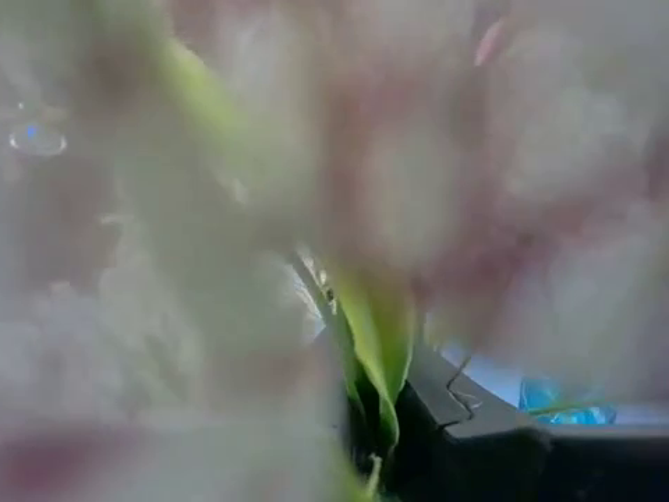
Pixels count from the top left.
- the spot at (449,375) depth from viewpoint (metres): 0.075
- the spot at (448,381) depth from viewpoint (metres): 0.072
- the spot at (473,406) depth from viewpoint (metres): 0.064
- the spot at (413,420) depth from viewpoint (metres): 0.066
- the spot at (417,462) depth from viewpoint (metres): 0.065
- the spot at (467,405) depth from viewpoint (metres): 0.065
